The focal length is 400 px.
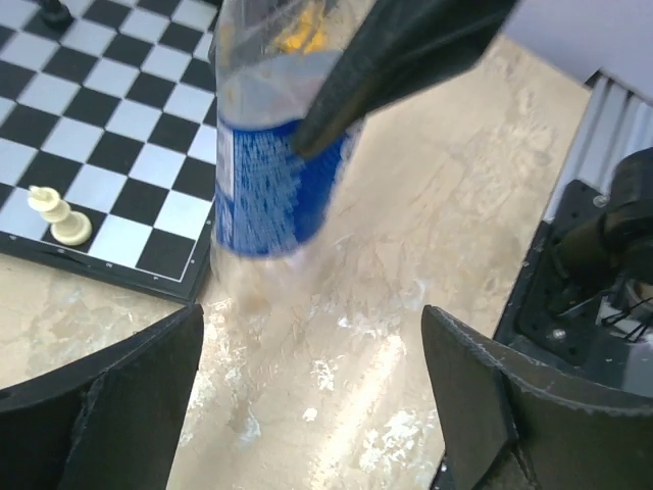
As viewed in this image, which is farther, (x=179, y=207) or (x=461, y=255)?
(x=461, y=255)

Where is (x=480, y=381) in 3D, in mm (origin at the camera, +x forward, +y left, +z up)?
(92, -34, -31)

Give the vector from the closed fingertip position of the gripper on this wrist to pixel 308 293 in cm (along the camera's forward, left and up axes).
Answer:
(19.3, 1.3, -1.4)

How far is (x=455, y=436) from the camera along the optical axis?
11.0cm

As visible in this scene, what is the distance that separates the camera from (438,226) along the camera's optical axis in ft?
1.288

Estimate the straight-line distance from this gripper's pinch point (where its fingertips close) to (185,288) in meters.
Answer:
0.186

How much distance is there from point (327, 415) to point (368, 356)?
0.190 ft

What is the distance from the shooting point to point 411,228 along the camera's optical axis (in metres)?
0.386

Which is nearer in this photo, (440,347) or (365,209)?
(440,347)

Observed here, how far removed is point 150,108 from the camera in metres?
0.351

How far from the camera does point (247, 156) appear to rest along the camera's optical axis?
139 mm

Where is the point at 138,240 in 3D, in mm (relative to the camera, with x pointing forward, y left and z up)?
(307, 151, 6)

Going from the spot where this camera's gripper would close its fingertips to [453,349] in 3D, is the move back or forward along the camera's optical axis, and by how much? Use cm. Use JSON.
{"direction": "back", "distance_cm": 3.8}

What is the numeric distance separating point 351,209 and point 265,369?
16.3cm

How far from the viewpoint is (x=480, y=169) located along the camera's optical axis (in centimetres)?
43.0

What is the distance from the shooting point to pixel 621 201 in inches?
11.79

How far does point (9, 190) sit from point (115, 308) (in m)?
0.121

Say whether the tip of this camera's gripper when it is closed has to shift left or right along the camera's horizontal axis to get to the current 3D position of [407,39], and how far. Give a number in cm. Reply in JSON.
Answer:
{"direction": "right", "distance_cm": 2.9}

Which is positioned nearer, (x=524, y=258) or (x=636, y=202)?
(x=636, y=202)

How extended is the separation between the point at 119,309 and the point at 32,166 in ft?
0.439

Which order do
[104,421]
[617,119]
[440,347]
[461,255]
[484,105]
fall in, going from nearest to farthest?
[104,421]
[440,347]
[461,255]
[484,105]
[617,119]

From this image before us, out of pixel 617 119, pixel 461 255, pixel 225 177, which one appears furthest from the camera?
pixel 617 119

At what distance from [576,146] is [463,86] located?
15.4 cm

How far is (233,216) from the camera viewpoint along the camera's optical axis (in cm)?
16.5

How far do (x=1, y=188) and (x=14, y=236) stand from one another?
1.68 inches

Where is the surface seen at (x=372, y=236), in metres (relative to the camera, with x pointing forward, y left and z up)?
(0.374, -0.037, 0.011)

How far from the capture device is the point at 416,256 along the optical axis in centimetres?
37.5
